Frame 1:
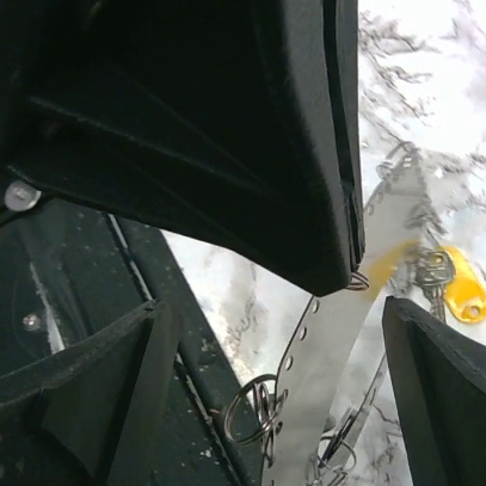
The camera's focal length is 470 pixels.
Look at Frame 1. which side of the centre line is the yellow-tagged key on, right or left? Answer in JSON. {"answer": "right"}
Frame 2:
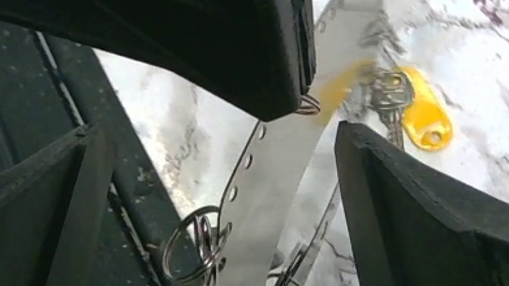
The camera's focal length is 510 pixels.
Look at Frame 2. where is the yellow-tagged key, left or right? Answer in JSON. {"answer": "right"}
